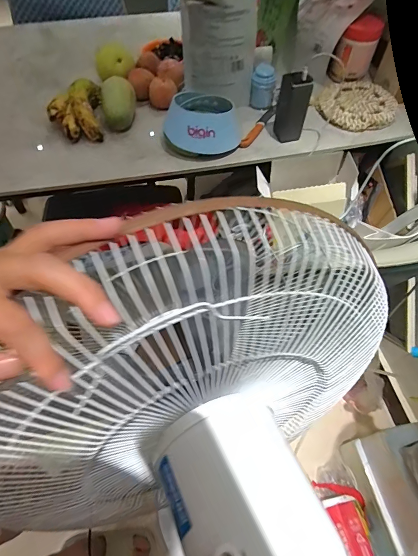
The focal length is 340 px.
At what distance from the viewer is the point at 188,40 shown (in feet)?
2.478

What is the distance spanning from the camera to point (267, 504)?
245mm

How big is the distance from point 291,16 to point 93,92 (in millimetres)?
490

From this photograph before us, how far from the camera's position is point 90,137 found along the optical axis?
2.474 feet

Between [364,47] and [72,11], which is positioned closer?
[364,47]

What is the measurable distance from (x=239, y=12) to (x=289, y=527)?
2.704 ft

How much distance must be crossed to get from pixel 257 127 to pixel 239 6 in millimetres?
228

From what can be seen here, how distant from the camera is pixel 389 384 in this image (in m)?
1.152

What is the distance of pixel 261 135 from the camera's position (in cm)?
78.2

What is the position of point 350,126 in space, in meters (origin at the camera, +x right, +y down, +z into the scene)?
(0.332, -0.357, 0.794)

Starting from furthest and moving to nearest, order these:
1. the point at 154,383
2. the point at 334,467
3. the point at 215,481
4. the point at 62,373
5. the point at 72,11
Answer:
1. the point at 72,11
2. the point at 334,467
3. the point at 215,481
4. the point at 154,383
5. the point at 62,373

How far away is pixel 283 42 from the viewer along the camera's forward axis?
83.6cm

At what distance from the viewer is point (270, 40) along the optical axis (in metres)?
0.833

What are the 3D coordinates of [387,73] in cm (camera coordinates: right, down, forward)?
(44.8, -51.3, 84.6)

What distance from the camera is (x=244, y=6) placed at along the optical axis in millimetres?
662

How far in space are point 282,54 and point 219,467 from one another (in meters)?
0.951

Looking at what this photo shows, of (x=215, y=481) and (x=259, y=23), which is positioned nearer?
(x=215, y=481)

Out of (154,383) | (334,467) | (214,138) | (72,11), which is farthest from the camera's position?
(72,11)

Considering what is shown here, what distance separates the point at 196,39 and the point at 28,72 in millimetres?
507

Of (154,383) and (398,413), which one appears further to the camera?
(398,413)

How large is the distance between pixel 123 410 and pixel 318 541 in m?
0.164

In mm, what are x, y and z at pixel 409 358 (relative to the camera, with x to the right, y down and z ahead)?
(593, 238, 998)

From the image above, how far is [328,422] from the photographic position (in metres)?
1.206
